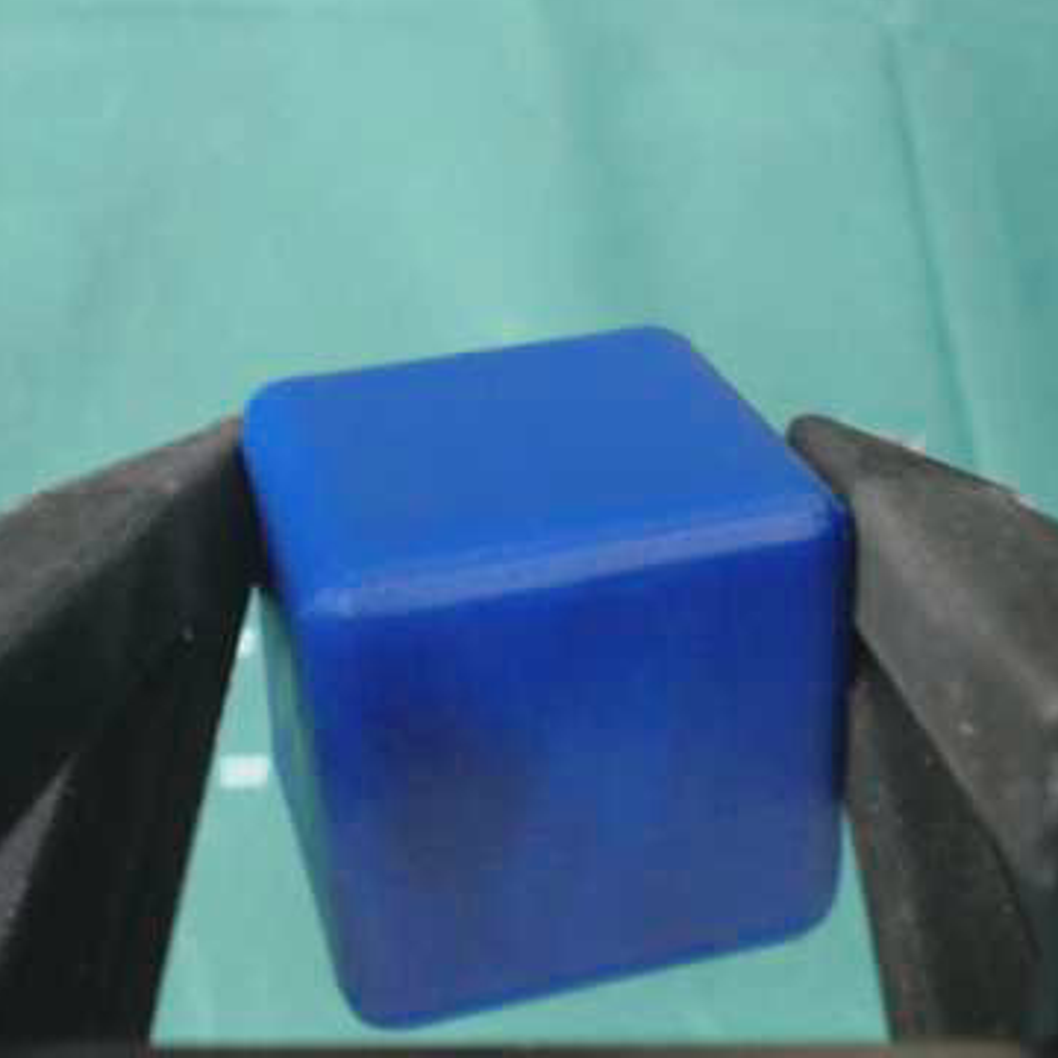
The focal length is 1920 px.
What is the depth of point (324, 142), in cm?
45.2
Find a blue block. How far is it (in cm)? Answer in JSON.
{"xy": [565, 571], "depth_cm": 12.5}
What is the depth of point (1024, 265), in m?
0.464
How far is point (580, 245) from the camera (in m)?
0.451
